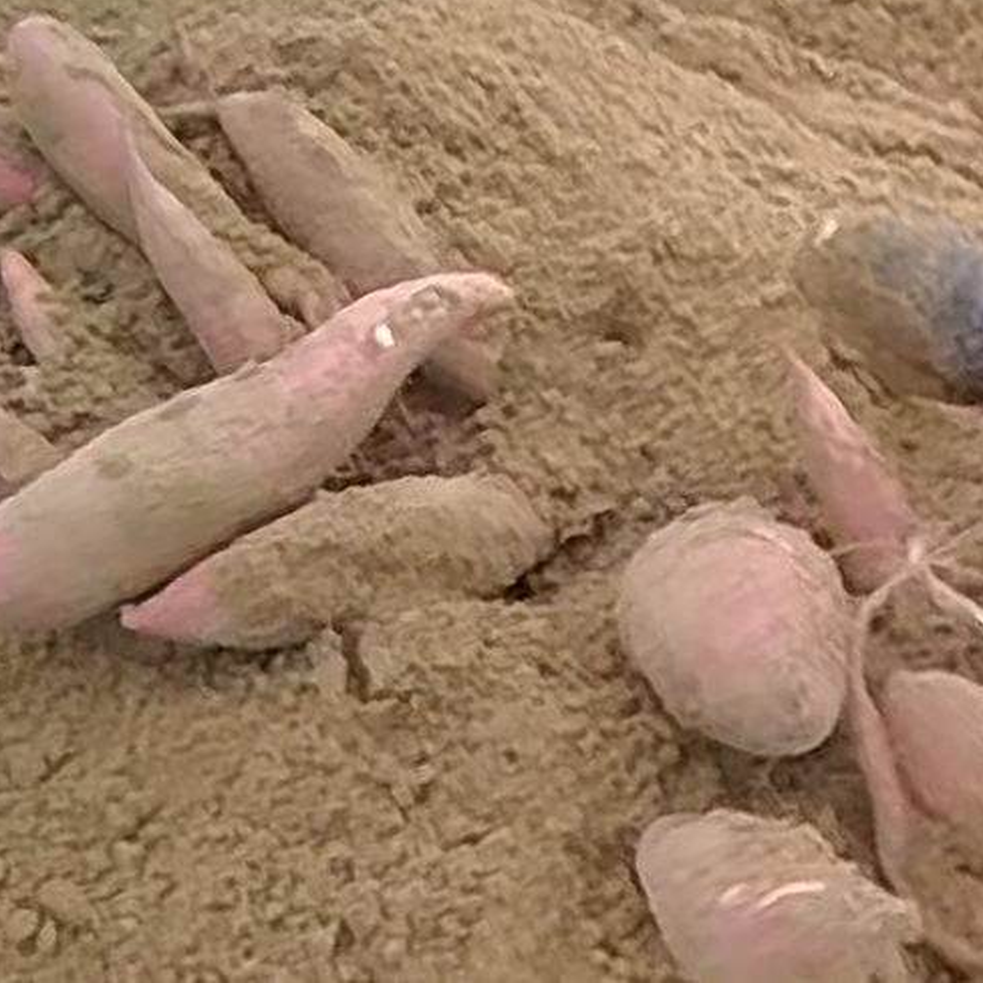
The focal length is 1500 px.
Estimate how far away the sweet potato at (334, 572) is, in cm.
64.6
